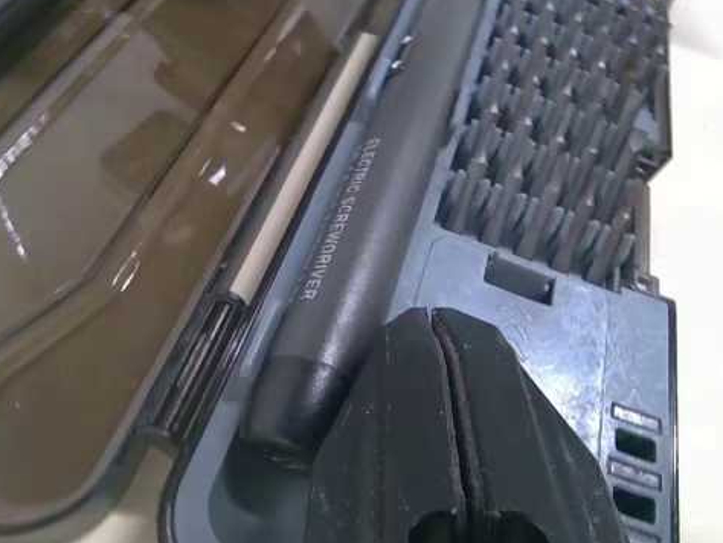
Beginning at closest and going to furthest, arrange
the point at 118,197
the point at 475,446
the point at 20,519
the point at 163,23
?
the point at 475,446, the point at 20,519, the point at 118,197, the point at 163,23

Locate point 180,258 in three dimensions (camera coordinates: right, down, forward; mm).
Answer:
(-35, -2, 116)

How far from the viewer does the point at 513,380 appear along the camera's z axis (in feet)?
0.236

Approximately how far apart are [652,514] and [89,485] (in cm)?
9.1

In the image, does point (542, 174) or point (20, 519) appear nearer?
point (20, 519)

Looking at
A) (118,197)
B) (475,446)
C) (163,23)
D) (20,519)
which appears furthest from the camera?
(163,23)

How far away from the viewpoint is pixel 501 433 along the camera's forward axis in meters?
0.063

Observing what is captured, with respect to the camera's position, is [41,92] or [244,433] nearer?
[244,433]

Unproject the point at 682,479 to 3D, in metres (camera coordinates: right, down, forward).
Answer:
(0.062, 0.041, 0.114)

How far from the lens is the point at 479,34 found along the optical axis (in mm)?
162

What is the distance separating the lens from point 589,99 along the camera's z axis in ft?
0.515

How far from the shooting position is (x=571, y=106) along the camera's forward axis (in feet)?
0.506

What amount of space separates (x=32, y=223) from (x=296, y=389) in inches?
2.40

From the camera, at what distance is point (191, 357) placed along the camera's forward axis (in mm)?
102

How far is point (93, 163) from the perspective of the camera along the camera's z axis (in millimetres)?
123

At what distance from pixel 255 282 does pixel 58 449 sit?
0.138ft

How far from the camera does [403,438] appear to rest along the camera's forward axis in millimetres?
63

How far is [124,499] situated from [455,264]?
7.2cm

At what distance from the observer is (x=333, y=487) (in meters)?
0.061

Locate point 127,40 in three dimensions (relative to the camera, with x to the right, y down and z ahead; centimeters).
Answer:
(-5.6, -5.5, 14.5)

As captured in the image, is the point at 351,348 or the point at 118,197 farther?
the point at 118,197

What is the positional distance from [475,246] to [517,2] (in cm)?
9.1
